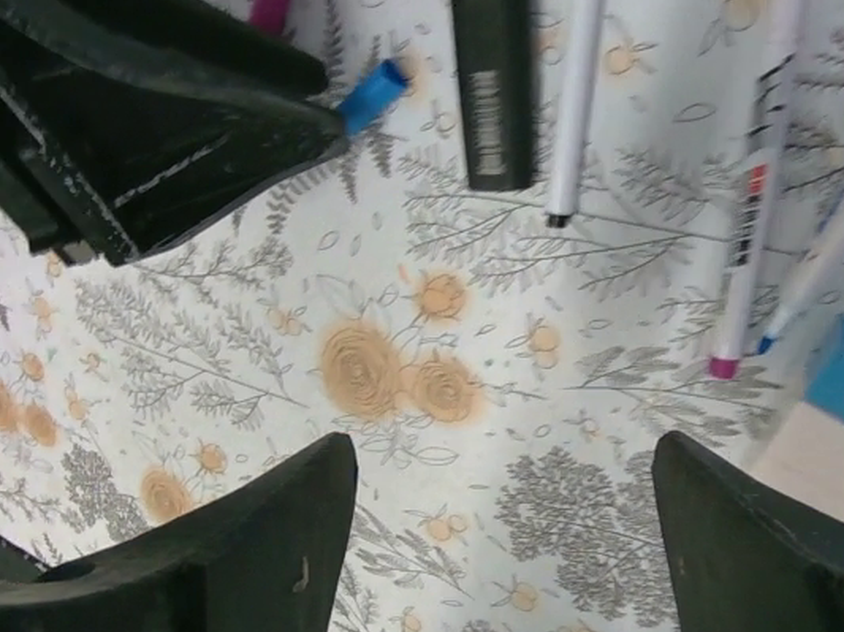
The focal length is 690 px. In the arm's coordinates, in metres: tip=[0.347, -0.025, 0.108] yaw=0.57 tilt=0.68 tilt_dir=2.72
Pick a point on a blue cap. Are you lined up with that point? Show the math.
Blue cap: at (380, 86)
Where the gripper would land if it went straight down: (628, 327)
Gap right in the picture ~ -0.090 m
Gap up in the picture ~ 0.082 m
Picture right, in the arm's axes = (cos(yaw), sin(yaw)) = (cos(0.57), sin(0.57)) = (0.842, 0.540)
Picture up, in the arm's axes = (-sin(yaw), cos(yaw)) = (-0.540, 0.842)
Move = gap right * picture right + gap up * picture up = -0.090 * (0.842, 0.540) + 0.082 * (-0.540, 0.842) = (-0.120, 0.020) m
Target = tip + move = (0.347, -0.025) + (-0.120, 0.020) = (0.227, -0.005) m
Length of the move = sqrt((-0.120)**2 + 0.020**2) = 0.122 m
Lined up (within 0.02 m)? 0.122 >= 0.02, so no
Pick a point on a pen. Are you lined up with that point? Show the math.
Pen: at (768, 125)
Where the gripper would land if it went straight down: (628, 327)
Gap right in the picture ~ 0.040 m
Gap up in the picture ~ 0.067 m
Picture right, in the arm's axes = (cos(yaw), sin(yaw)) = (cos(0.57), sin(0.57)) = (0.842, 0.540)
Picture up, in the arm's axes = (-sin(yaw), cos(yaw)) = (-0.540, 0.842)
Move = gap right * picture right + gap up * picture up = 0.040 * (0.842, 0.540) + 0.067 * (-0.540, 0.842) = (-0.003, 0.078) m
Target = tip + move = (0.347, -0.025) + (-0.003, 0.078) = (0.344, 0.053) m
Length of the move = sqrt((-0.003)**2 + 0.078**2) = 0.078 m
Lined up (within 0.02 m)? 0.078 >= 0.02, so no
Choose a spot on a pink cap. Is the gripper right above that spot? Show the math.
Pink cap: at (721, 369)
Where the gripper would land if it went straight down: (628, 327)
Gap right in the picture ~ 0.032 m
Gap up in the picture ~ -0.009 m
Picture right, in the arm's axes = (cos(yaw), sin(yaw)) = (cos(0.57), sin(0.57)) = (0.842, 0.540)
Picture up, in the arm's axes = (-sin(yaw), cos(yaw)) = (-0.540, 0.842)
Move = gap right * picture right + gap up * picture up = 0.032 * (0.842, 0.540) + (-0.009) * (-0.540, 0.842) = (0.032, 0.010) m
Target = tip + move = (0.347, -0.025) + (0.032, 0.010) = (0.379, -0.015) m
Length of the move = sqrt(0.032**2 + 0.010**2) = 0.034 m
Lined up (within 0.02 m)? 0.034 >= 0.02, so no
